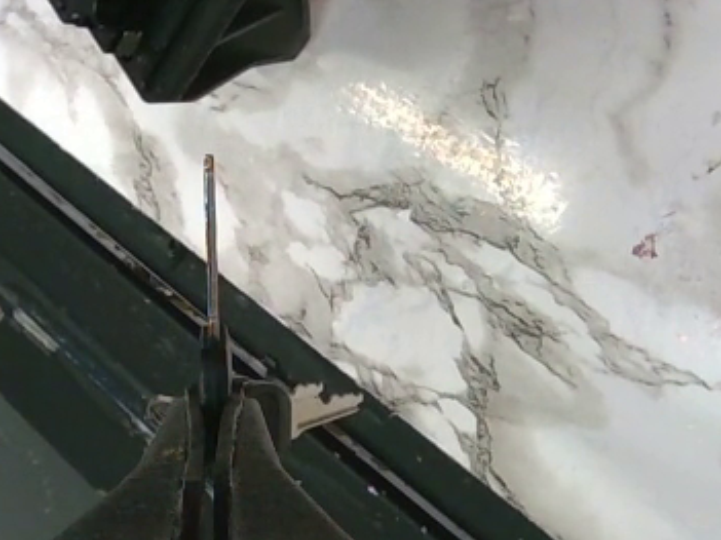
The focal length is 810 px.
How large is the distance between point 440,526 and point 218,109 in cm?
19.4

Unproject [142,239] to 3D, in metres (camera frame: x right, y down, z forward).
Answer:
(-0.103, -0.015, 0.373)

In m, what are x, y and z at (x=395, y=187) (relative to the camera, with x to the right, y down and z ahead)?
(0.012, -0.030, 0.304)

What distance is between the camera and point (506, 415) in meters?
0.30

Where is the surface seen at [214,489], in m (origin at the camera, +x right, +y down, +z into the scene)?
(-0.018, 0.027, 0.096)

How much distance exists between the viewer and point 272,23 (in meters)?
0.27

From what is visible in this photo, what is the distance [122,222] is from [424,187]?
0.16 metres

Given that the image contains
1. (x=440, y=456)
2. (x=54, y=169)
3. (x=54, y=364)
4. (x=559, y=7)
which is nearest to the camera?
(x=559, y=7)

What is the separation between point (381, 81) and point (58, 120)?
17.3 centimetres

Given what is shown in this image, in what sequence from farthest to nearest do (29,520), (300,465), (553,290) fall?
(29,520) > (300,465) > (553,290)

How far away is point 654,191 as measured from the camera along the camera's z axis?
26.4 cm

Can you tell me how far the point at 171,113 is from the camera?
0.35m

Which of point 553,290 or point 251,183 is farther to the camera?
point 251,183

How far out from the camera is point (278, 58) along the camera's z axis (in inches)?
11.32

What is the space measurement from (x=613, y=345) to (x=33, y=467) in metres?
0.33

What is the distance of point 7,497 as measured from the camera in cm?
46.7

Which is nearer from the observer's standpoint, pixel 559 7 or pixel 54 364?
pixel 559 7

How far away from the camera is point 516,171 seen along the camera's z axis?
282 mm

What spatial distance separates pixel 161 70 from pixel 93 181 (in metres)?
0.17

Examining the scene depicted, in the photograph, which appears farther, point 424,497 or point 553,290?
point 424,497

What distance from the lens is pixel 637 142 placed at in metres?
0.26

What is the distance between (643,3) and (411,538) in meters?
0.22

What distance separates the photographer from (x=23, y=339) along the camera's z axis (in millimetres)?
425
